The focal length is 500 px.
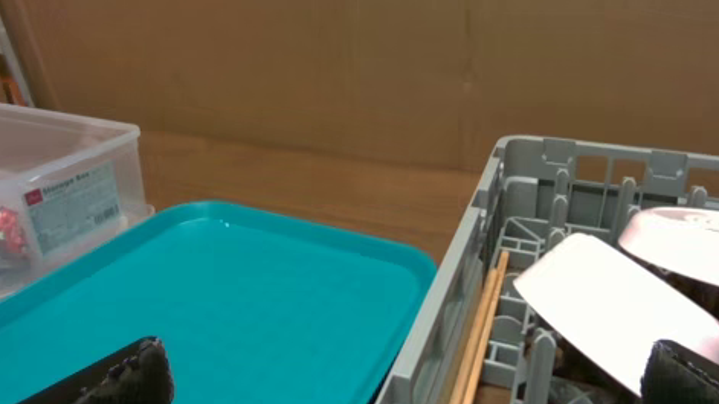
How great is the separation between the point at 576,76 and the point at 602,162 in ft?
0.444

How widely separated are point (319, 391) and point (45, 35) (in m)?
0.841

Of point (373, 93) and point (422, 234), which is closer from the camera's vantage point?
point (422, 234)

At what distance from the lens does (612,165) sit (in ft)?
1.443

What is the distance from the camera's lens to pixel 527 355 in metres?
0.331

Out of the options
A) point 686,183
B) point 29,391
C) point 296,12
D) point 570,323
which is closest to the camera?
point 570,323

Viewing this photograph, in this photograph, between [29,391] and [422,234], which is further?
[422,234]

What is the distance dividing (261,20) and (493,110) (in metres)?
0.334

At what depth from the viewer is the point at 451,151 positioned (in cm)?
63.2

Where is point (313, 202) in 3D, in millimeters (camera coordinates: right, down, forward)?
(-52, 0, 585)

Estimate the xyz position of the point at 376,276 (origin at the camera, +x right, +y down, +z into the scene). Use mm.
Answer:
(16, 66, 444)

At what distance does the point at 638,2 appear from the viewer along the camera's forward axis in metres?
0.473

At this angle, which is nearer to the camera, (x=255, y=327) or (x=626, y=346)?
(x=626, y=346)

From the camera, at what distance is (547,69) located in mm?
539

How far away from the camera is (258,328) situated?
1.280ft

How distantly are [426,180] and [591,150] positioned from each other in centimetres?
22.6

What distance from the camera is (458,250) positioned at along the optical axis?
300 millimetres

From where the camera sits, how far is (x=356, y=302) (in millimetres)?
412

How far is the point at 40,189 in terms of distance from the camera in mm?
419

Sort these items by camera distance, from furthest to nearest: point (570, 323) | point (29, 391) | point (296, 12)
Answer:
point (296, 12) > point (29, 391) > point (570, 323)

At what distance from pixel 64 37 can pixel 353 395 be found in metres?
0.816

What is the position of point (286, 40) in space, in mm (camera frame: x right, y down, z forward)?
(-97, -217, 668)

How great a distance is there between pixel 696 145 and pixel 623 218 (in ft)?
0.526
